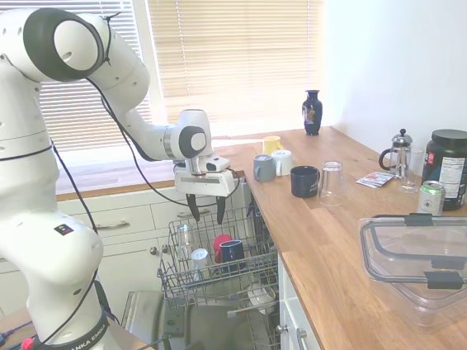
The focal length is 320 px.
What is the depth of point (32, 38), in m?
0.453
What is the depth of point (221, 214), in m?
1.004
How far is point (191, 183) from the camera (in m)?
0.995
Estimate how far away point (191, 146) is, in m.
0.843
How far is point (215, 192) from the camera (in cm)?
96.7
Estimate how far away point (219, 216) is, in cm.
99.7
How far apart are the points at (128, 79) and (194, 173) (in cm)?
37.8
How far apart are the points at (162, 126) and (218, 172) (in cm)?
19.6
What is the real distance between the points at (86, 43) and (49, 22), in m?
0.049
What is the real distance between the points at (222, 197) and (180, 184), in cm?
14.5
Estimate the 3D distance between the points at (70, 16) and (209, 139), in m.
0.500
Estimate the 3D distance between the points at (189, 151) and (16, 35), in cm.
43.2
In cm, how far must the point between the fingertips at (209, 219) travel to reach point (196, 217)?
4.2
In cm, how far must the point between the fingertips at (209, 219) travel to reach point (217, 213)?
5.4
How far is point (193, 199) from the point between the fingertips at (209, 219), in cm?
8.3
